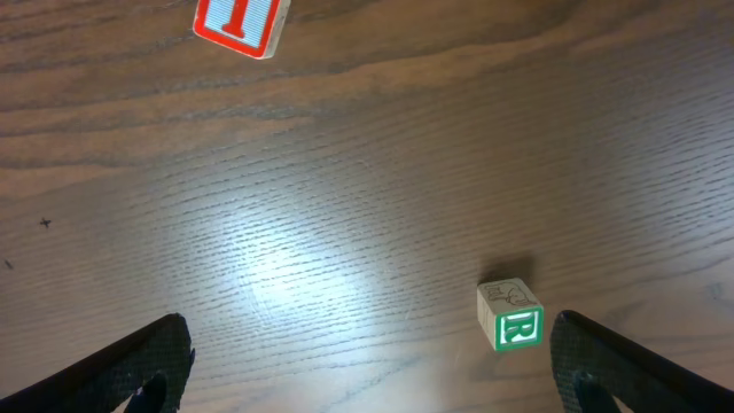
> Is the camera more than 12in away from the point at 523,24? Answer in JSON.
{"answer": false}
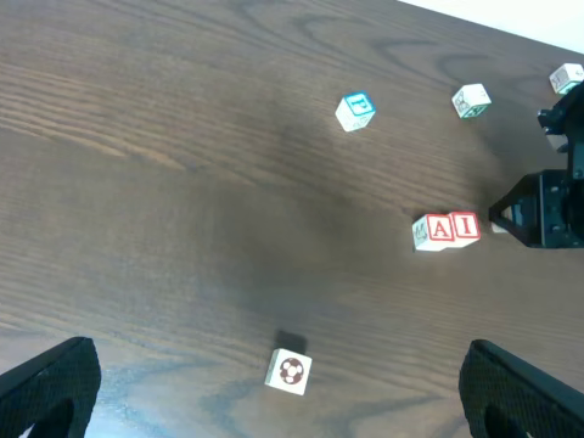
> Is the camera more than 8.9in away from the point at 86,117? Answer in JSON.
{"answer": true}
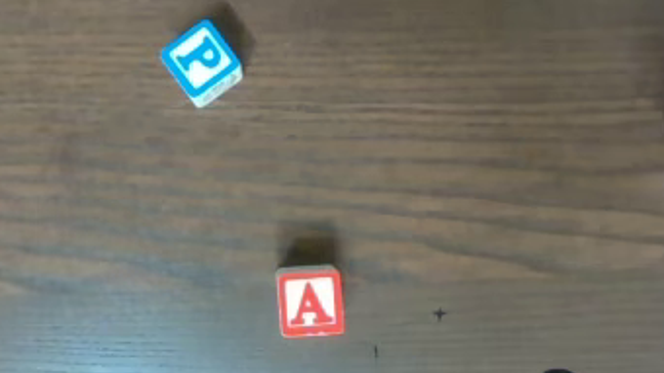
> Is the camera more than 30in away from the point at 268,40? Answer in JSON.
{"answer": false}
